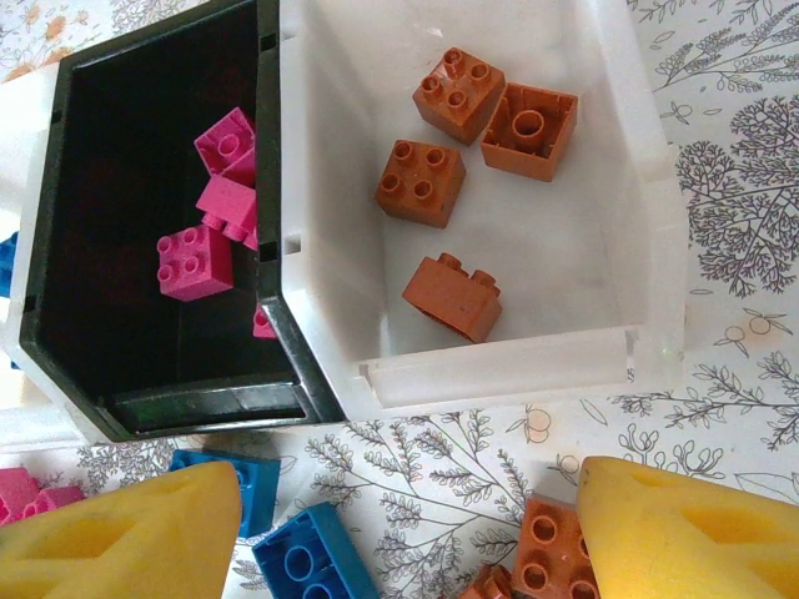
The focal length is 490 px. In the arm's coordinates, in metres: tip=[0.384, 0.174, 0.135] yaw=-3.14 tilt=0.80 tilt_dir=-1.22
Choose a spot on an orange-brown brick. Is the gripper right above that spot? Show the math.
Orange-brown brick: pixel (456, 99)
Spot straight below the gripper: (501, 465)
Error right in the image ≈ -0.005 m
Error up in the image ≈ 0.159 m
Image right, in the arm's axes = (cos(yaw), sin(yaw)) = (cos(-3.14), sin(-3.14)) = (-1.000, -0.002)
Image up, in the arm's axes = (-sin(yaw), cos(yaw)) = (0.002, -1.000)
Move = error right · image right + error up · image up = -0.005 · (-1.000, -0.002) + 0.159 · (0.002, -1.000) = (0.005, -0.159) m
New position = tip + move = (0.384, 0.174) + (0.005, -0.159) = (0.389, 0.015) m
Distance to move = √(0.005² + (-0.159)²) = 0.159 m
Lined up (within 0.02 m)? 0.159 ≥ 0.02, so no
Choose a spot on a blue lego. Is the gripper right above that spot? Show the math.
Blue lego: pixel (308, 560)
Spot straight below the gripper: (501, 465)
Error right in the image ≈ -0.080 m
Error up in the image ≈ -0.037 m
Image right, in the arm's axes = (cos(yaw), sin(yaw)) = (cos(-3.14), sin(-3.14)) = (-1.000, -0.002)
Image up, in the arm's axes = (-sin(yaw), cos(yaw)) = (0.002, -1.000)
Move = error right · image right + error up · image up = -0.080 · (-1.000, -0.002) + (-0.037) · (0.002, -1.000) = (0.080, 0.037) m
New position = tip + move = (0.384, 0.174) + (0.080, 0.037) = (0.464, 0.211) m
Distance to move = √(0.080² + 0.037²) = 0.088 m
Lined up (within 0.02 m)? 0.088 ≥ 0.02, so no
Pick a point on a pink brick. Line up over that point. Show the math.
Pink brick: pixel (195, 258)
Spot straight below the gripper: (501, 465)
Error right in the image ≈ -0.141 m
Error up in the image ≈ 0.099 m
Image right, in the arm's axes = (cos(yaw), sin(yaw)) = (cos(-3.14), sin(-3.14)) = (-1.000, -0.002)
Image up, in the arm's axes = (-sin(yaw), cos(yaw)) = (0.002, -1.000)
Move = error right · image right + error up · image up = -0.141 · (-1.000, -0.002) + 0.099 · (0.002, -1.000) = (0.141, -0.099) m
New position = tip + move = (0.384, 0.174) + (0.141, -0.099) = (0.525, 0.075) m
Distance to move = √(0.141² + (-0.099)²) = 0.172 m
Lined up before the move (within 0.02 m)? 0.172 ≥ 0.02, so no
